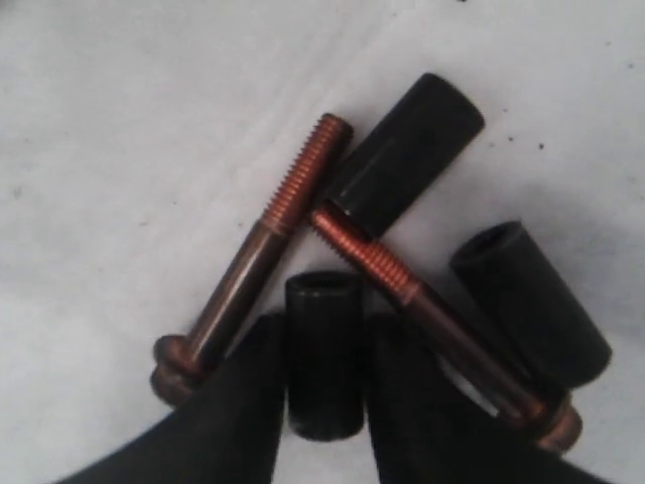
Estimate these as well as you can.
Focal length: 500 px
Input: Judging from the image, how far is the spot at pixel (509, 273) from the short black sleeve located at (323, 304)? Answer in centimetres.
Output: A string stretched from the spot at pixel (509, 273) to the short black sleeve located at (323, 304) would measure 4 centimetres.
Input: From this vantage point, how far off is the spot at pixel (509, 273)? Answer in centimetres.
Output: The spot at pixel (509, 273) sits 10 centimetres from the camera.
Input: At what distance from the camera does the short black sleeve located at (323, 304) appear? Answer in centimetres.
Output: From where the picture was taken, the short black sleeve located at (323, 304) is about 10 centimetres away.
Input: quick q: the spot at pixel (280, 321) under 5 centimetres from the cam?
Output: no
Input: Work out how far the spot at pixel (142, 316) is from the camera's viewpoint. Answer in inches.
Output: In camera coordinates, the spot at pixel (142, 316) has a depth of 5 inches.
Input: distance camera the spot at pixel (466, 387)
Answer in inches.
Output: The z-distance from the camera to the spot at pixel (466, 387) is 4 inches.
